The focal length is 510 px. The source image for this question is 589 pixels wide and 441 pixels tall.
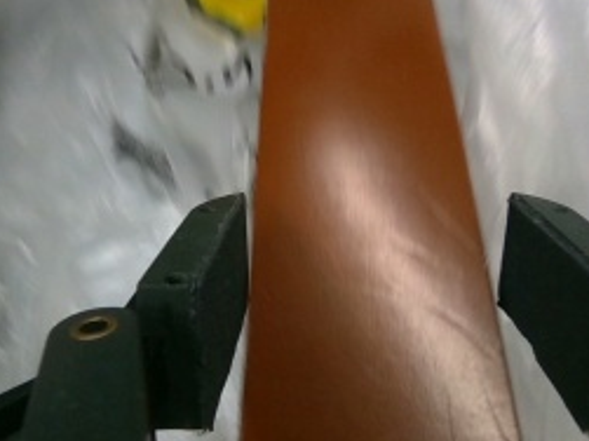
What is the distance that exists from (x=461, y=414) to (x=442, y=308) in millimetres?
16

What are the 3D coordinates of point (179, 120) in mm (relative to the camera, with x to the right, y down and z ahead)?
(-41, -37, 188)

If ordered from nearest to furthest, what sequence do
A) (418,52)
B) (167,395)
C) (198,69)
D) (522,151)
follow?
(167,395)
(418,52)
(522,151)
(198,69)

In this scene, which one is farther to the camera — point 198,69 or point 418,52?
point 198,69

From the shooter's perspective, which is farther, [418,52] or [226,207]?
[418,52]

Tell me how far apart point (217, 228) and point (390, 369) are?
35 millimetres

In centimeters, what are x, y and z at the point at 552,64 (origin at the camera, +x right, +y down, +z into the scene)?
(10.0, -6.1, 18.8)

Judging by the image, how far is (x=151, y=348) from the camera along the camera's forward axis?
70mm

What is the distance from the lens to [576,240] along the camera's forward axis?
0.075 meters

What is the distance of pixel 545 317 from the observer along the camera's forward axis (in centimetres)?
8.0

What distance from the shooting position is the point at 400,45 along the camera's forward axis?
0.116m

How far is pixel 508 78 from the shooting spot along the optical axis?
18.7 centimetres

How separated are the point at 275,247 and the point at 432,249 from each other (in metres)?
0.027

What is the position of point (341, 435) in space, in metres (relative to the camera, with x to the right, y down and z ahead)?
(0.007, 0.031, 0.075)

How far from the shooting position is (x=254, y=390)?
8.0 cm

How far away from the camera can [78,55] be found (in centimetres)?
20.7

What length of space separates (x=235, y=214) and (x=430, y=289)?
3.6cm

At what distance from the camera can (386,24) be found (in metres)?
0.121

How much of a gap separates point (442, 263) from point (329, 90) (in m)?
0.044

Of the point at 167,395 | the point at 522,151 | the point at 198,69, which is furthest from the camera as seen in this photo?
the point at 198,69

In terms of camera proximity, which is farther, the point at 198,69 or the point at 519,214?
the point at 198,69

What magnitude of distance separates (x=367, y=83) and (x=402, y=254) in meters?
0.041

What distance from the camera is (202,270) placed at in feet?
0.237
